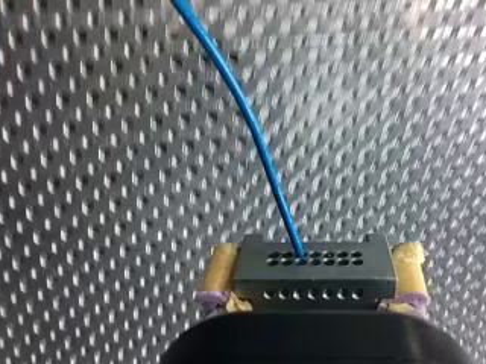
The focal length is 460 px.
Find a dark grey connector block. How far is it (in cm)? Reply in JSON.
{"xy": [342, 278], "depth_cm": 11.4}
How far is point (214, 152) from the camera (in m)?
0.356
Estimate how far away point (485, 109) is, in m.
0.385
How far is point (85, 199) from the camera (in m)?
0.350
